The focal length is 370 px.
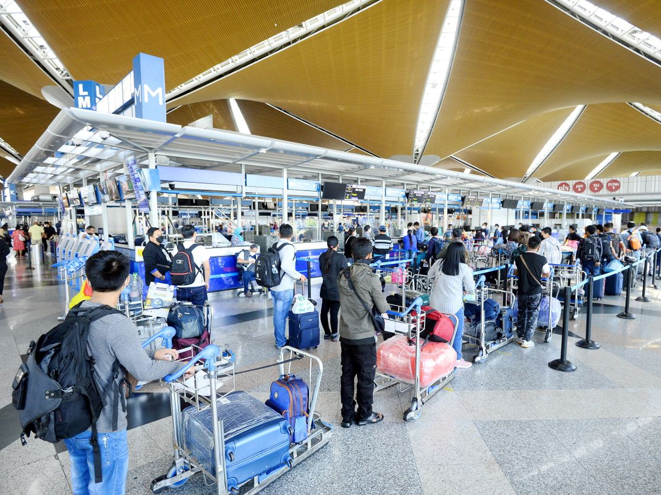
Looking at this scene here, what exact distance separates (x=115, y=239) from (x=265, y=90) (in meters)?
13.0

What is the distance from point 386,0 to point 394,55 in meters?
3.57

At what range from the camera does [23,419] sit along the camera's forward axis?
1.56 metres

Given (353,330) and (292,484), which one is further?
(353,330)

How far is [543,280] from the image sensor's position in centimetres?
548

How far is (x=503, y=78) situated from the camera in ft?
64.6

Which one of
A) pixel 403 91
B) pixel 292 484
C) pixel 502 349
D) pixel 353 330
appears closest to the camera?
pixel 292 484

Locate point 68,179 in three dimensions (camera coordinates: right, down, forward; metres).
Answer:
(-10.17, -2.65, 14.63)

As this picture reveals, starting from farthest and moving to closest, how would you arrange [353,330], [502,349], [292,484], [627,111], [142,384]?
1. [627,111]
2. [502,349]
3. [142,384]
4. [353,330]
5. [292,484]

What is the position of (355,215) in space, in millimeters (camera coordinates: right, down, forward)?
(1665, -2105, 24249)

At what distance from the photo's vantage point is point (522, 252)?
5701mm

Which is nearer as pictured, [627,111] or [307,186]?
[307,186]

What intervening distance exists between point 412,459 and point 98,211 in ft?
38.3

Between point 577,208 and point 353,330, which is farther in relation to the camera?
point 577,208

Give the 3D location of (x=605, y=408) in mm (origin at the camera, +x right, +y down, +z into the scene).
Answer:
(2755, 1618, 3644)

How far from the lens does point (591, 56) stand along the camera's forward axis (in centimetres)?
1605

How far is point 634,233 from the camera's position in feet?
32.2

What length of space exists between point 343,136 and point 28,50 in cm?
2074

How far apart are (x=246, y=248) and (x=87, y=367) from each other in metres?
7.90

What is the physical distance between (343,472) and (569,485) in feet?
5.28

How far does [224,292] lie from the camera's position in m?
9.83

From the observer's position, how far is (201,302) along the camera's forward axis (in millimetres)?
5152

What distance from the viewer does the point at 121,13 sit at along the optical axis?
45.1ft
